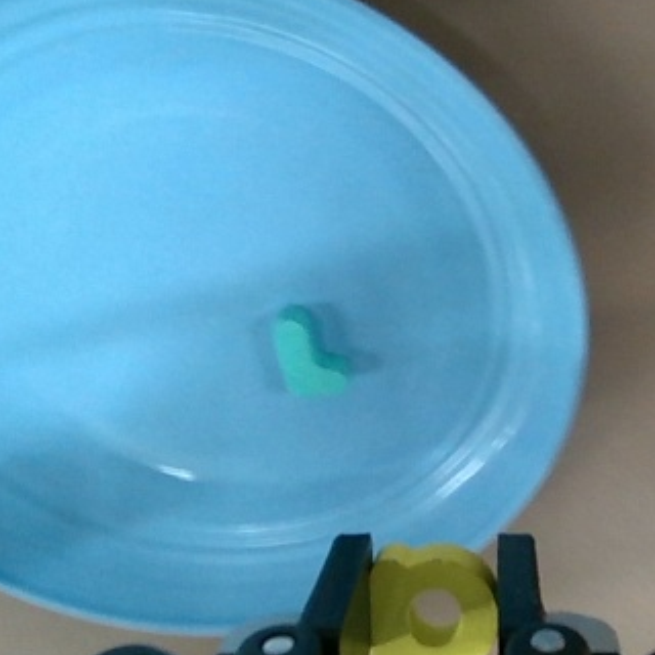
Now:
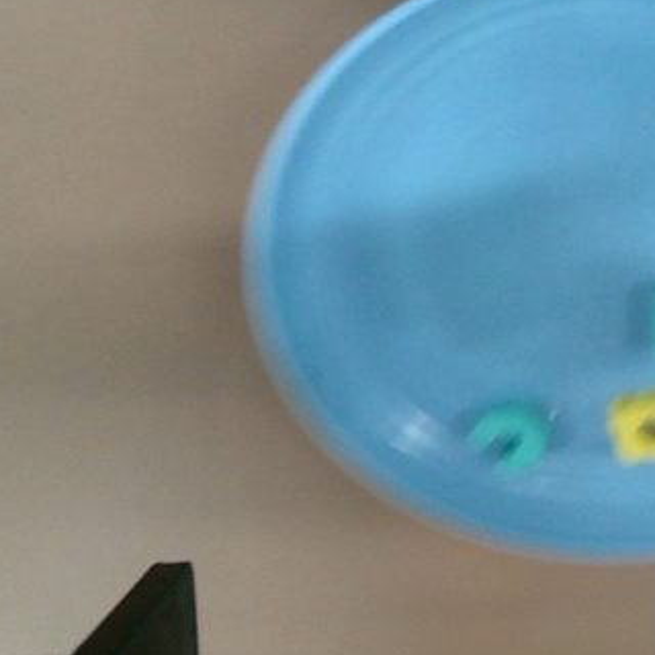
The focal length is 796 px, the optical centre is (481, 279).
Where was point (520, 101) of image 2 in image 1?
[59, 128]
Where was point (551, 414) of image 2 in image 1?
[198, 474]
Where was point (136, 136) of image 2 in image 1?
out of view
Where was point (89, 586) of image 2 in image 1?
out of view
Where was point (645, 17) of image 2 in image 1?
[164, 22]
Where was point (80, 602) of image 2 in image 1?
out of view
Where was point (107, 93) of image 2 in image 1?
out of view
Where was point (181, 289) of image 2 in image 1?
out of view
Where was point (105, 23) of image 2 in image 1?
out of view
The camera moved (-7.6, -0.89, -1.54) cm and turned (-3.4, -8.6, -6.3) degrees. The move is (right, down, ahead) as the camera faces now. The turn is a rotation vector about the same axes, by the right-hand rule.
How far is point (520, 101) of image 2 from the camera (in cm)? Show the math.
In image 1: (59, 128)
Lens distortion: small
Without the rotation = (59, 128) rotated by (3.4, 8.6, 6.3) degrees = (217, 52)
Parallax in x = 217 - 520 = -303 px
Pixels from centre = 217 - 481 = -264 px
Depth = (focal length · move right - pixels from centre · move ahead) / parallax = (796 · (-7.6) - (-264) · (-1.54)) / (-303) = (-6049.6 - 406.56) / (-303) = -6456.16 / (-303) = 21.3 cm
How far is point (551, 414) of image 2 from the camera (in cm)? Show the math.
In image 1: (198, 474)
Lens distortion: small
Without the rotation = (198, 474) rotated by (3.4, 8.6, 6.3) degrees = (313, 394)
Parallax in x = 313 - 551 = -238 px
Pixels from centre = 313 - 481 = -168 px
Depth = (focal length · move right - pixels from centre · move ahead) / parallax = (796 · (-7.6) - (-168) · (-1.54)) / (-238) = (-6049.6 - 258.72) / (-238) = -6308.32 / (-238) = 26.5 cm
